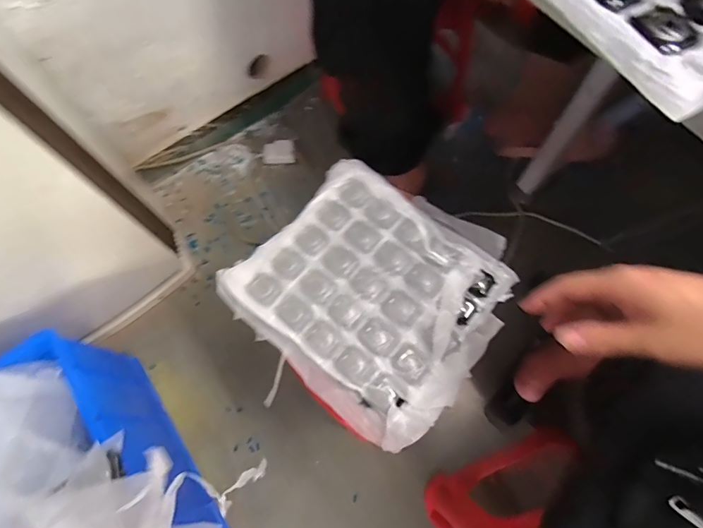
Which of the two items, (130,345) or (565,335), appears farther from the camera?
(130,345)

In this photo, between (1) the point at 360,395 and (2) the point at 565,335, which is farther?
(1) the point at 360,395

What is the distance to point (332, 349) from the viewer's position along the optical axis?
54.4cm

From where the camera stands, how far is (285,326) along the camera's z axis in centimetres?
54.9

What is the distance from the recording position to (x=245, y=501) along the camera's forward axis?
856mm

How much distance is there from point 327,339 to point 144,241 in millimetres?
521

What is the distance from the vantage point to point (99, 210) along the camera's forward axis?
2.401ft

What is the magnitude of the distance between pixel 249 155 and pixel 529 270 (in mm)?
798

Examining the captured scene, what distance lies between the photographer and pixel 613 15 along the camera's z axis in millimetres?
311

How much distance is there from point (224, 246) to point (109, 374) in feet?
1.33

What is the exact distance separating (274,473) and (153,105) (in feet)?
2.88

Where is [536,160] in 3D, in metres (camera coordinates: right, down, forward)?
(0.433, -0.242, 0.980)

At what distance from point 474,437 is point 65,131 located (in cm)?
98.5

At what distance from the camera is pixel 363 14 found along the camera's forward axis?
2.700ft

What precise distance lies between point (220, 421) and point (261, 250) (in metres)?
0.52

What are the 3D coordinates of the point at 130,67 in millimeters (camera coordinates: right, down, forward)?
(-482, -427, 895)

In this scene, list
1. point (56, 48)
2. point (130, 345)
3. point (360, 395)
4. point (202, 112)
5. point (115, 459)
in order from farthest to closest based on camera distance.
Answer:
point (202, 112)
point (130, 345)
point (56, 48)
point (115, 459)
point (360, 395)

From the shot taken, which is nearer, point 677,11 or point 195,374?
point 677,11

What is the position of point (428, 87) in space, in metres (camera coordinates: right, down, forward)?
(0.163, -0.374, 0.884)

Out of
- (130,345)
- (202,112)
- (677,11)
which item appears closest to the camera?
(677,11)

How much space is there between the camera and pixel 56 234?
0.72 metres

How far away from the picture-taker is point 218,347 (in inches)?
37.98

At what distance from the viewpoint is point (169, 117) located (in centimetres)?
101.1
